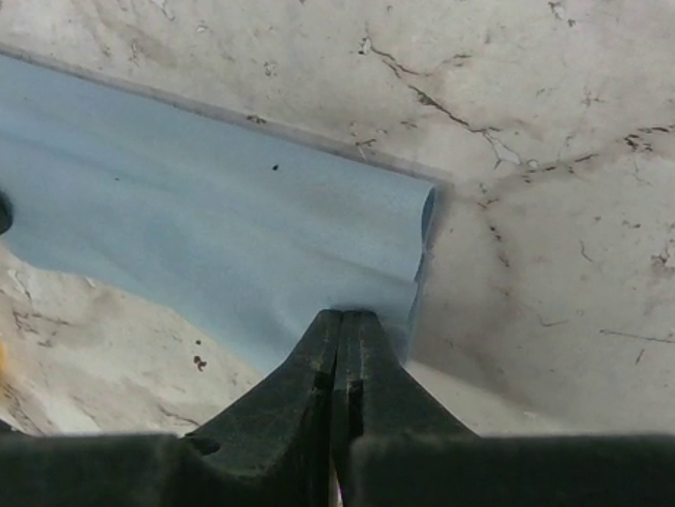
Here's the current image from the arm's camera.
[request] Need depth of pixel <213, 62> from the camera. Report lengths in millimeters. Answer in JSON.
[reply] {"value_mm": 135}
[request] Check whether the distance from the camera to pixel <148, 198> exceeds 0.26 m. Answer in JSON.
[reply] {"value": false}
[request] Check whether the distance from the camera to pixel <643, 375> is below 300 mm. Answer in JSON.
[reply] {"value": true}
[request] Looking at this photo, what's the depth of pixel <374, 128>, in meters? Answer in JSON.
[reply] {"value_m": 0.126}
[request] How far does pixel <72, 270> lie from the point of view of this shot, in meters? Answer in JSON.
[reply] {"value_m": 0.194}
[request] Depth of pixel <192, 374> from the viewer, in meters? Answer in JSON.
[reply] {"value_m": 0.195}
